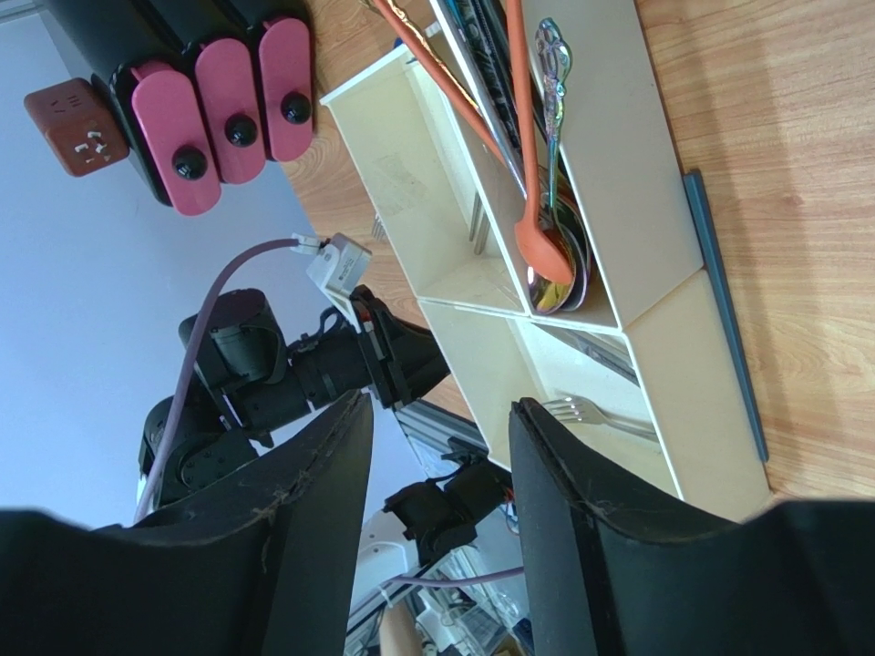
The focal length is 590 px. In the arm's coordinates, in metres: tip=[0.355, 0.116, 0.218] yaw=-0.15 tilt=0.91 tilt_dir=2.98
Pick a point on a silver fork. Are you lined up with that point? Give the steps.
Silver fork: pixel (578, 406)
Where the gripper would land if it went straight down: (849, 121)
Offset right in the image ≈ -0.076 m
Offset up in the image ≈ -0.305 m
Image right, in the arm's axes = (cos(yaw), sin(yaw)) = (cos(-0.15), sin(-0.15)) = (0.989, -0.149)
Image up, in the arm's axes = (-sin(yaw), cos(yaw)) = (0.149, 0.989)
Move = offset right · image right + offset up · image up = -0.076 · (0.989, -0.149) + (-0.305) · (0.149, 0.989) = (-0.121, -0.290) m
New position = tip + move = (0.355, 0.116) + (-0.121, -0.290) = (0.234, -0.174) m
Distance to move = √((-0.121)² + (-0.290)²) = 0.314 m
Lined up (within 0.02 m)? 0.314 ≥ 0.02, so no
